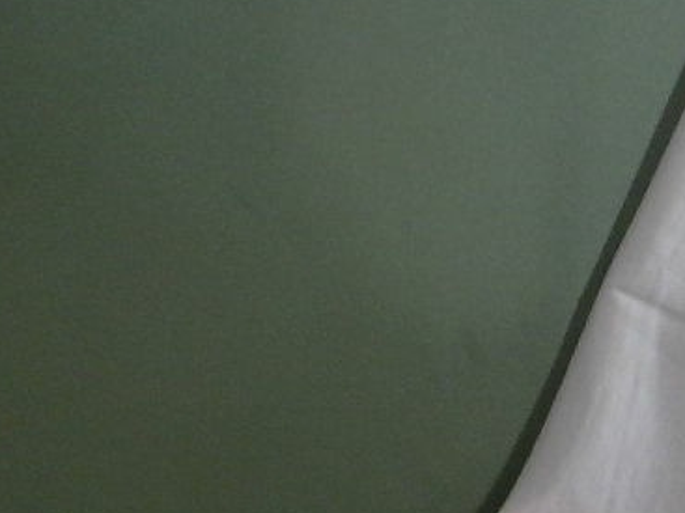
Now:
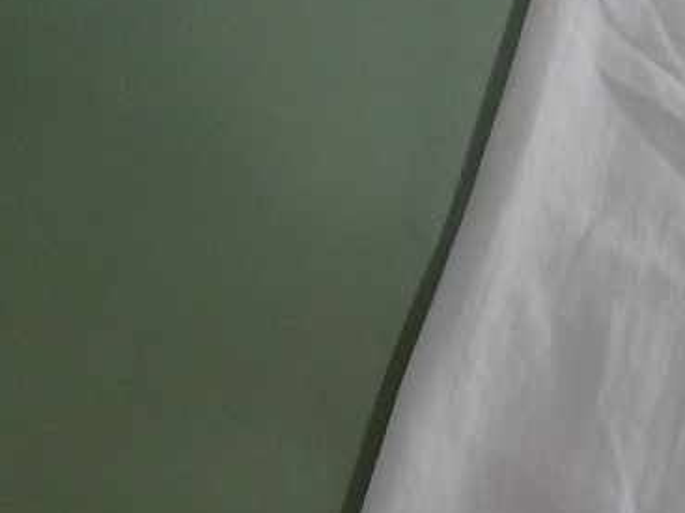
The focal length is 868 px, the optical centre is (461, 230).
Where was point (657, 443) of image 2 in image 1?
out of view
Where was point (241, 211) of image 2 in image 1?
[268, 352]
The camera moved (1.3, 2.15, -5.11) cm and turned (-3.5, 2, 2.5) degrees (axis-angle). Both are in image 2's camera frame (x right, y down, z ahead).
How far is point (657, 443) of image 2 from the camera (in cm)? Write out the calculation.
Same point in image 1: out of view, so can't triangulate
Depth ≈ 23.9 cm
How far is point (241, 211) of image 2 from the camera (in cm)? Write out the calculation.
Same point in image 1: (268, 352)
Lens distortion: small
Without the rotation = (268, 352) rotated by (3.5, -2, -2.5) degrees = (242, 308)
Shift in y = 308 - 211 = 97 px
Pixels from centre = 308 - 230 = 78 px
Depth = (focal length · move down - pixels from centre · move ahead) / shift = (868 · 2.15 - 78 · (-5.11)) / 97 = (1866.2 - (-398.58)) / 97 = 2264.78 / 97 = 23.3 cm
